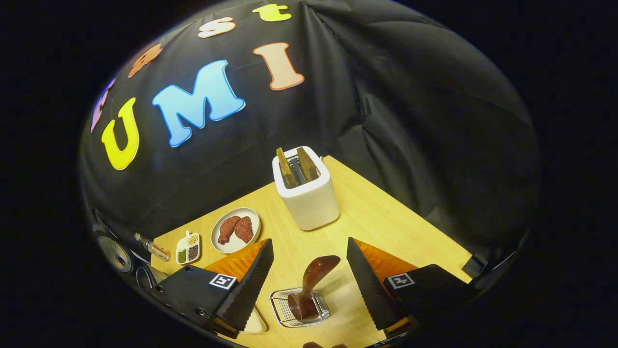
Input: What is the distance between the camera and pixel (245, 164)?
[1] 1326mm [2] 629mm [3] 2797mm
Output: [2] 629mm
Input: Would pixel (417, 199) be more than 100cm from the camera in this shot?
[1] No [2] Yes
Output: [1] No
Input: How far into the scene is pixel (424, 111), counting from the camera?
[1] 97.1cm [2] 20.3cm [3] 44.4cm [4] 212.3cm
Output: [3] 44.4cm
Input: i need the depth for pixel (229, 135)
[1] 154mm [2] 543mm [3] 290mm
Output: [2] 543mm
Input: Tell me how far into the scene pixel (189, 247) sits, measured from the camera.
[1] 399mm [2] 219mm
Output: [1] 399mm
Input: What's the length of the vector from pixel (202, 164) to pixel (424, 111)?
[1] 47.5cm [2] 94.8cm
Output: [2] 94.8cm
